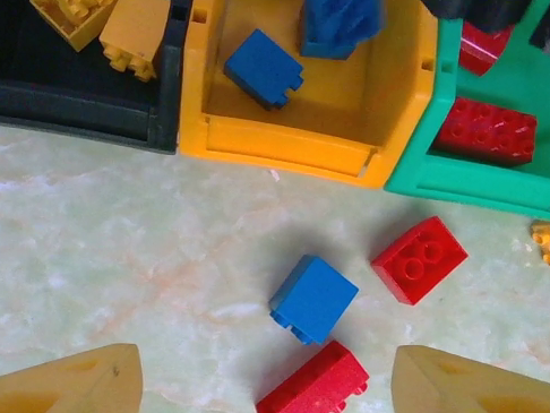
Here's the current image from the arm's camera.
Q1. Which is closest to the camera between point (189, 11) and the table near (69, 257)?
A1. Point (189, 11)

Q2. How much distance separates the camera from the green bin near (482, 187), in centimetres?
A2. About 26.2 centimetres

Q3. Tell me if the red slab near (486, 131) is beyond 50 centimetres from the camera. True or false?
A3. False

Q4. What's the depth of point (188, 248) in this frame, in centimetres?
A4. About 27.2 centimetres

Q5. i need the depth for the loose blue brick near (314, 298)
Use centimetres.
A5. About 24.9 centimetres

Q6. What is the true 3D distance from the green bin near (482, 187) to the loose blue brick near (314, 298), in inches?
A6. About 4.7 inches

